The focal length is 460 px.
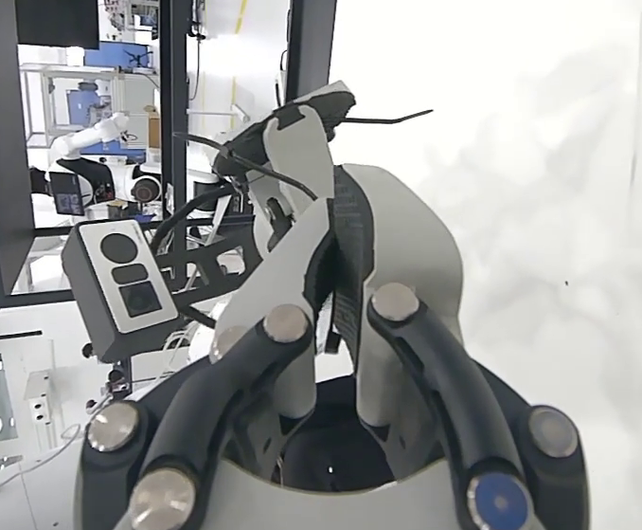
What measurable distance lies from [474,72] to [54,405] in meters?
5.423

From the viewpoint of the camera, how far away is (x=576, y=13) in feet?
0.740

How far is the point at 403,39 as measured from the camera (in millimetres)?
384

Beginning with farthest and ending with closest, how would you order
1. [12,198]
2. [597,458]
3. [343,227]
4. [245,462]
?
[12,198], [597,458], [343,227], [245,462]

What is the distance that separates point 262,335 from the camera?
0.282ft

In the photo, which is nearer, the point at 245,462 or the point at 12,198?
the point at 245,462

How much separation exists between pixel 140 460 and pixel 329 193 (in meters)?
0.107

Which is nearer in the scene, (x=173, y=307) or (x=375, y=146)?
(x=173, y=307)

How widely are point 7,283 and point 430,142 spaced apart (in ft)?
2.944

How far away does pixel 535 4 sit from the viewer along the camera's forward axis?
24.9 centimetres

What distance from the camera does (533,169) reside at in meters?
0.277

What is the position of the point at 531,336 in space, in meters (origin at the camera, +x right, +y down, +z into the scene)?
(0.137, 0.048, 0.304)

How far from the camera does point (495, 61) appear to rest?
11.34 inches

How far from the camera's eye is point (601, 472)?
270mm

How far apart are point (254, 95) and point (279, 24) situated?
62.3cm

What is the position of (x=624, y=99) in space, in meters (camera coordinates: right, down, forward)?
(0.157, -0.082, 0.212)

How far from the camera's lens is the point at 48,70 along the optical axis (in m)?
3.781

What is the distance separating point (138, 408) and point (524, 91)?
0.281m

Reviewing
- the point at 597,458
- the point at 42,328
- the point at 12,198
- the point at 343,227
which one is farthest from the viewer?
the point at 42,328

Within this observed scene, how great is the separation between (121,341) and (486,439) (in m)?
0.189

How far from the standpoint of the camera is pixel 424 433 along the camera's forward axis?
0.081 meters

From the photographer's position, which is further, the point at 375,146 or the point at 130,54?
the point at 130,54

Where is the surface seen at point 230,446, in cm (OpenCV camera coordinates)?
(-1.4, 2.7, 7.8)
